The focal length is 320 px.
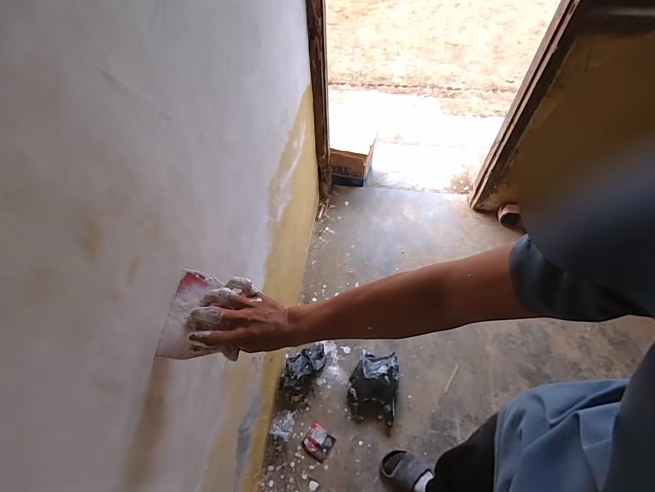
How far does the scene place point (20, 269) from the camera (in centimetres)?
24.6

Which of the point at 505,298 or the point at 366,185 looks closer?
the point at 505,298

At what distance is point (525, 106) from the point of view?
1232 millimetres

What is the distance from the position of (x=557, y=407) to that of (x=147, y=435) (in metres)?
0.538

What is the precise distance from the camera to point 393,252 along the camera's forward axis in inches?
61.37

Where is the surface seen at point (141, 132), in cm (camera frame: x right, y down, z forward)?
(-20.6, -12.6, 35.2)

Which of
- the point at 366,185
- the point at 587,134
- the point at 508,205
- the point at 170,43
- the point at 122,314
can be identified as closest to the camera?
the point at 122,314

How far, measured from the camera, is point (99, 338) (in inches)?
12.97

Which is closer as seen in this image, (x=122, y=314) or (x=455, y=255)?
(x=122, y=314)

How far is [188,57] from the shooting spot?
16.96 inches

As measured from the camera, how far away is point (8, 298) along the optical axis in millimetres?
240

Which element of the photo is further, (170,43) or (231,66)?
(231,66)

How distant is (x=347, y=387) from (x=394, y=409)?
182 millimetres

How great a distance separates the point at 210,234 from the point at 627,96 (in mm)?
1538

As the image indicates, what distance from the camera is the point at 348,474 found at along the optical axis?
41.60 inches

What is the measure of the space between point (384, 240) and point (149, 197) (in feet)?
4.302

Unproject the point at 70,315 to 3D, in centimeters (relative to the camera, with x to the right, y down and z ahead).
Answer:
(-23.3, 6.3, 28.8)

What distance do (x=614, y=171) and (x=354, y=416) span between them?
57.81 inches

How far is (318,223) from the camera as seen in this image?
1.627 metres

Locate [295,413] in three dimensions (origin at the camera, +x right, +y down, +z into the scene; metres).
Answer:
(-0.114, 0.602, 1.146)

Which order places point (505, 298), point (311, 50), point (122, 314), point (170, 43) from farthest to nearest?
point (311, 50), point (170, 43), point (122, 314), point (505, 298)

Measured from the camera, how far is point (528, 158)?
1394 mm

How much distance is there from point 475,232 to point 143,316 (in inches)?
60.25
